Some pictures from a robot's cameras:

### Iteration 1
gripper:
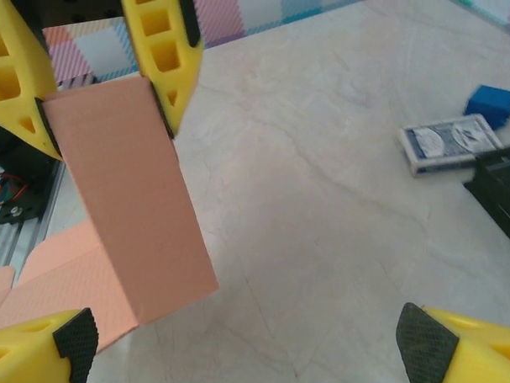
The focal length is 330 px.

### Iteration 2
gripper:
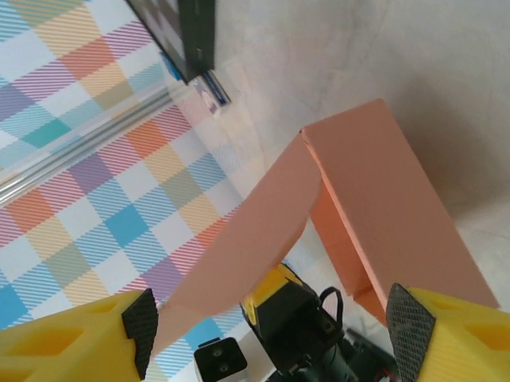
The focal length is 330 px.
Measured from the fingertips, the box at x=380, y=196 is 7.7 cm away.
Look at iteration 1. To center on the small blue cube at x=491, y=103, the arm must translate right.
